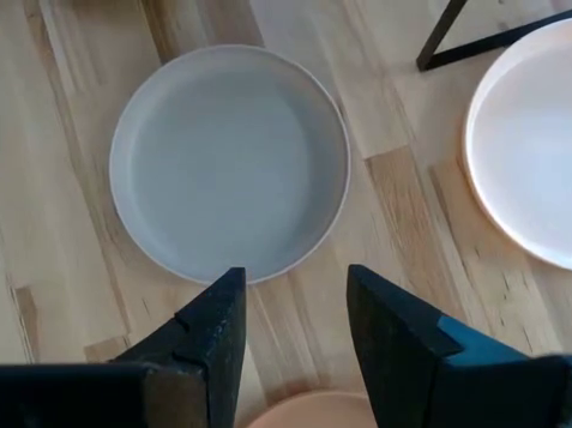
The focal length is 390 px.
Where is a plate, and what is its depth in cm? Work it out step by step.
Pixel: (232, 150)
Edges: (109, 167), (348, 161)
Apparent size = √((348 − 109)² + (167 − 161)²) = 239 px
True size ≈ 18.9 cm
Distance from the camera = focal length × true size ÷ apparent size = 390 × 18.9 ÷ 239 = 30.8 cm
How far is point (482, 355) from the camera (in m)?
0.060
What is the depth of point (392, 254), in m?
0.302
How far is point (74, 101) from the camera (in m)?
0.335
